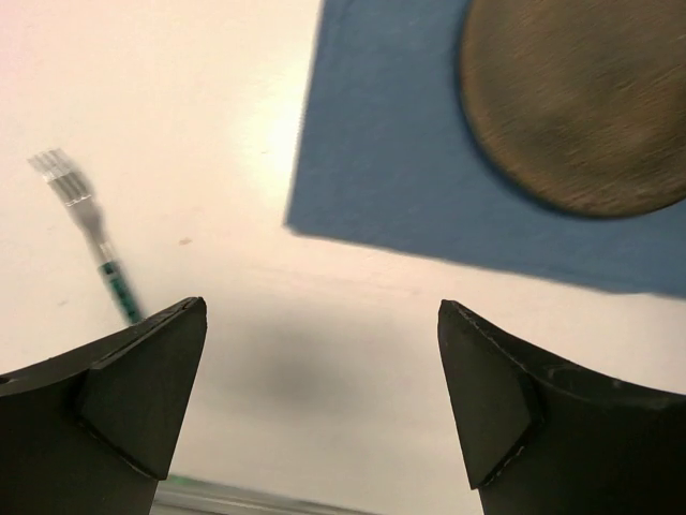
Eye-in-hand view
(1) Could you estimate how far the spot at x=198, y=406 is from the camera, in inches? No need to be exact. Tell me briefly.
Solution: About 15 inches from the camera.
(2) How far does the camera sit from the spot at x=525, y=262, in inches? No need to be exact. Tell me briefly.
Solution: Roughly 14 inches.
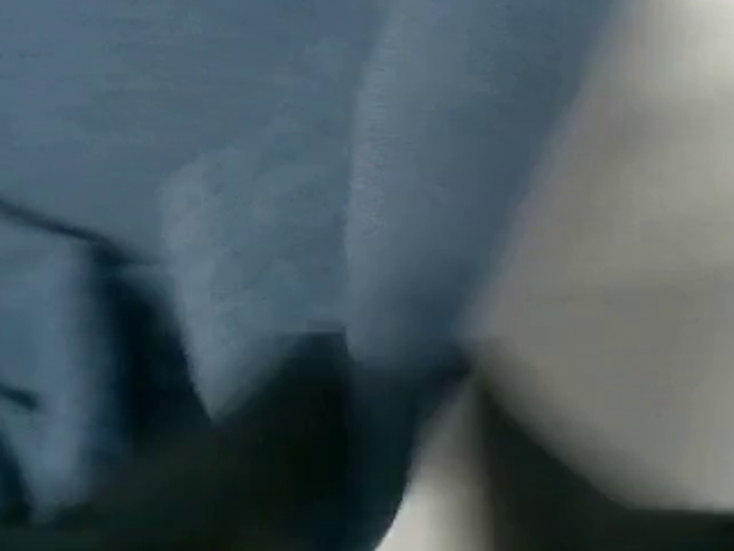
(3) Could you estimate how far the spot at x=40, y=154 is from the camera, in inches? No need to be exact. Tell me briefly.
Solution: About 9 inches from the camera.
(4) How far does the camera sit from the spot at x=561, y=106, in inches? No need to be exact. Tell me briefly.
Solution: Roughly 8 inches.
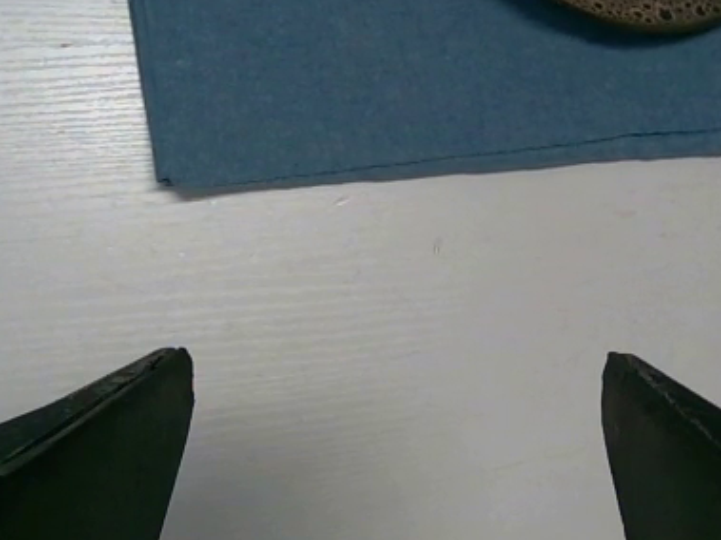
(5) Could you estimate how far the spot at x=438, y=111 is from the camera, in inches? No need to be exact. Tell me briefly.
Solution: About 13 inches from the camera.
(6) How far does the camera sit from the spot at x=720, y=520, in inches? No need to be exact. Tell me briefly.
Solution: Roughly 3 inches.
